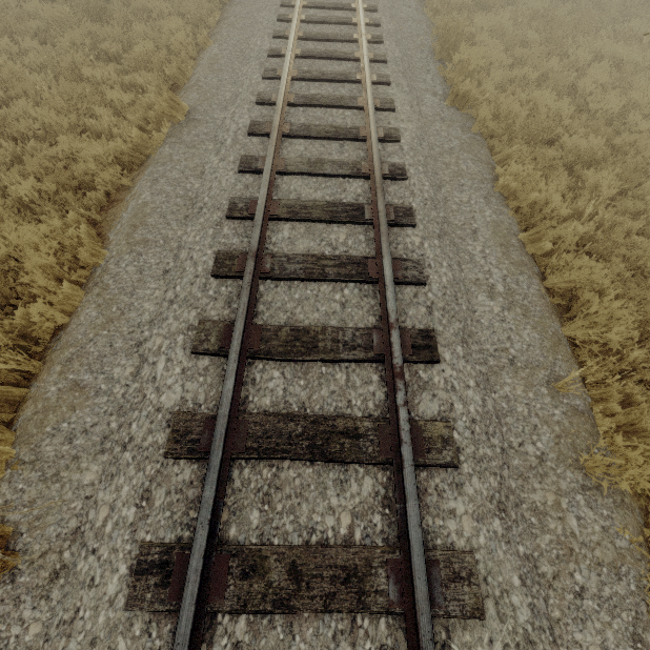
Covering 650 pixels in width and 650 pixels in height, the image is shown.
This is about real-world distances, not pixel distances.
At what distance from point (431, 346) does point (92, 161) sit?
6.06 metres

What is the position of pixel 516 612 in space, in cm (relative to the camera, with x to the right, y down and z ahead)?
(138, 207, 243)

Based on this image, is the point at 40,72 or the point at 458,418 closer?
the point at 458,418

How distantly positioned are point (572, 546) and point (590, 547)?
15 cm

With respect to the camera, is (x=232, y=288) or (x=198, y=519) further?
(x=232, y=288)

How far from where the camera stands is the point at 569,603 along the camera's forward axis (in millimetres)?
2572

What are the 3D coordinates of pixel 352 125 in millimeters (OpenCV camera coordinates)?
(464, -3344, 5664)

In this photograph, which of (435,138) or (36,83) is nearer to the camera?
(435,138)

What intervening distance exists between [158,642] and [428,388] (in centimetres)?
281

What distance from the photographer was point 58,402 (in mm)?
3220

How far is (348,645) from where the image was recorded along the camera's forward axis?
228 centimetres

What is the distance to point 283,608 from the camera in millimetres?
2321

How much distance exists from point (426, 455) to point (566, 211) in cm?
439

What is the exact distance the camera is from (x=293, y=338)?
346 cm

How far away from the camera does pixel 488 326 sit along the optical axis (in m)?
3.88

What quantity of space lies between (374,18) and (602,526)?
10.8 metres

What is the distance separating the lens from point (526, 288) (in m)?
4.25

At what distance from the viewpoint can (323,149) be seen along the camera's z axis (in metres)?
5.35

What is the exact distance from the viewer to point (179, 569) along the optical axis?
2402 mm

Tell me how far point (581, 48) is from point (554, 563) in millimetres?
10893

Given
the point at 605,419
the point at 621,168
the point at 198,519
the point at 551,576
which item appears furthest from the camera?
the point at 621,168

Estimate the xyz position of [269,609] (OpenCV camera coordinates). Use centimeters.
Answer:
(-38, 196, 231)

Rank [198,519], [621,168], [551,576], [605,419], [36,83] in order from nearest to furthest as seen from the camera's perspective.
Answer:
[198,519] → [551,576] → [605,419] → [621,168] → [36,83]
